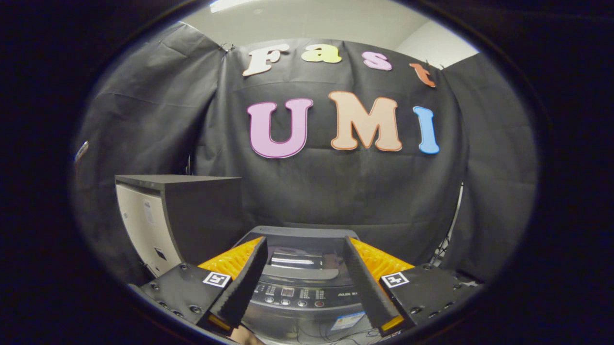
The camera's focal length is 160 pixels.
Input: Guess how far the dark cabinet near (181, 216) is from the lens. (in cm)
Output: 20.9 centimeters
Input: Guess how far the spot at (290, 112) is from the lens. (in cm)
Output: 61.5 centimeters
Input: Guess how far the spot at (191, 139) is from the lens. (in cm)
Output: 62.7 centimeters
Input: Guess how far the grey top-loading washing machine near (303, 287) is from the lens. (in cm)
Output: 23.7 centimeters
